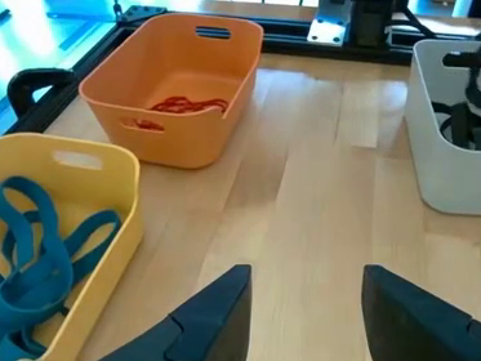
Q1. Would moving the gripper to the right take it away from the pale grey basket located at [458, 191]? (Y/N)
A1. N

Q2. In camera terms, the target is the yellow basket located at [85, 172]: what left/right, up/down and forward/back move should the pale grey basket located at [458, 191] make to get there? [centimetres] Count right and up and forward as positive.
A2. -32.8, 1.6, -0.9

